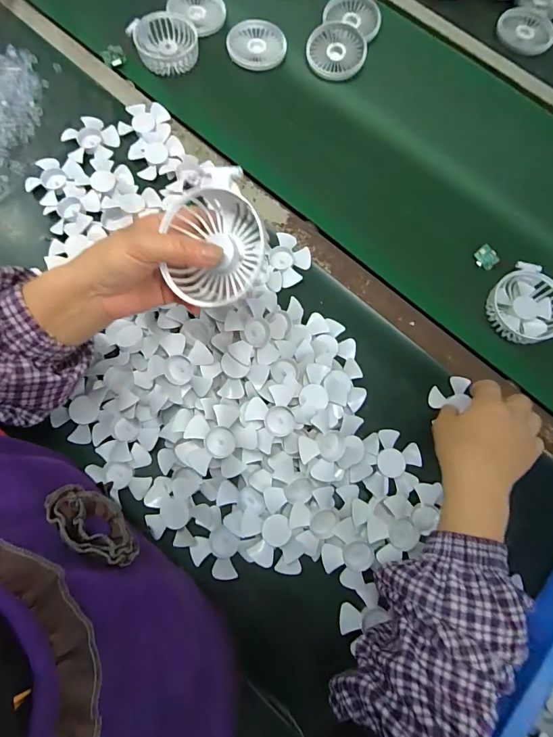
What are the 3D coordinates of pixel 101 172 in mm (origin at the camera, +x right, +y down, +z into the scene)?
(-231, -258, 514)

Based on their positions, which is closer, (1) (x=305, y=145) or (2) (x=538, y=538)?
(2) (x=538, y=538)

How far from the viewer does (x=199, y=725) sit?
22.4 centimetres

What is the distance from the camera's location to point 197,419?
0.399 m

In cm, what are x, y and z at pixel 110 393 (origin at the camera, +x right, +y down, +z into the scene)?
(-18.8, 2.9, 44.2)

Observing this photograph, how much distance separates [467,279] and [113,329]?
0.455 meters

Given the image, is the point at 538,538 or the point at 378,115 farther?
the point at 378,115

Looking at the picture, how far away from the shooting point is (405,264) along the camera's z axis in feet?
1.832

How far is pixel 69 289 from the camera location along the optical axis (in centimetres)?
30.1

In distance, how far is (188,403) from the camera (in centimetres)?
42.5

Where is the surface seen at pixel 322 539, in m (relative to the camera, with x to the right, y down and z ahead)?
(0.049, 0.180, 0.410)

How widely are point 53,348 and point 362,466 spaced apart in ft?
1.071

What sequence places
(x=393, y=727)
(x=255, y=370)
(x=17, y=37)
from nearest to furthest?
(x=393, y=727) < (x=255, y=370) < (x=17, y=37)

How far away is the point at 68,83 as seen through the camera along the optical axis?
559 mm

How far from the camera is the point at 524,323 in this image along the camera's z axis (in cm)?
48.4

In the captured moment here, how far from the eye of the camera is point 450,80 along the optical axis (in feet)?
1.988

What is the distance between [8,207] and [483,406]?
2.013 ft

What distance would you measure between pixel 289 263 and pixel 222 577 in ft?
1.203

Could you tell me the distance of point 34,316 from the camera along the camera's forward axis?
0.311 m

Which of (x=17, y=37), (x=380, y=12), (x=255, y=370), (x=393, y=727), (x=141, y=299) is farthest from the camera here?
(x=380, y=12)

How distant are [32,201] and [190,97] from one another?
284mm

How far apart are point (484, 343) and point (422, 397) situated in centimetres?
12.0
